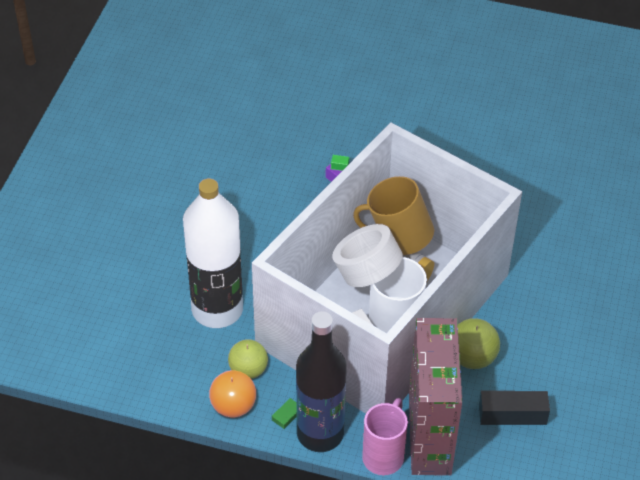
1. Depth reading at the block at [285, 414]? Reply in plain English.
Roughly 2.4 meters.
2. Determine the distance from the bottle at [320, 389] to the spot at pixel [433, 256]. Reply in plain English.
Roughly 0.5 meters in a straight line.
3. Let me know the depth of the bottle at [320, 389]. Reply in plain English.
2.2 meters from the camera.
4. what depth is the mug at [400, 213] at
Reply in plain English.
Its depth is about 2.5 meters.
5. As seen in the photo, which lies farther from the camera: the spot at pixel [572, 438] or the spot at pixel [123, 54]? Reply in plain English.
The spot at pixel [123, 54] sits farther back.
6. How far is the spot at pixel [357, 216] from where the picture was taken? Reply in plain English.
It's 2.5 meters away.
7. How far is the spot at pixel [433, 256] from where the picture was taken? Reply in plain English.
Depth: 2.6 meters.
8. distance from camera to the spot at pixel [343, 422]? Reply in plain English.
It's about 2.4 meters away.
